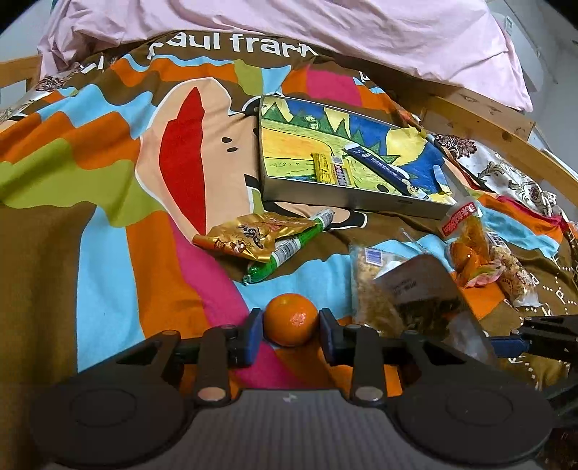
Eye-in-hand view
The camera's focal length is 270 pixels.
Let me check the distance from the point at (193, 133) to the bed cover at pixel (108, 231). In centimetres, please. 20.4 centimetres.
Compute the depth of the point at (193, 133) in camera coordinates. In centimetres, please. 31.0 centimetres.
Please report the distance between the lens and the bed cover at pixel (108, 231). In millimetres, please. 162 millimetres.
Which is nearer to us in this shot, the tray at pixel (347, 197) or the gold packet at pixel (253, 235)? The gold packet.
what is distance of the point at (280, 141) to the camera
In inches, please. 15.1 inches.
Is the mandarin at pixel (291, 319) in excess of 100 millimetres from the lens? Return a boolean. True
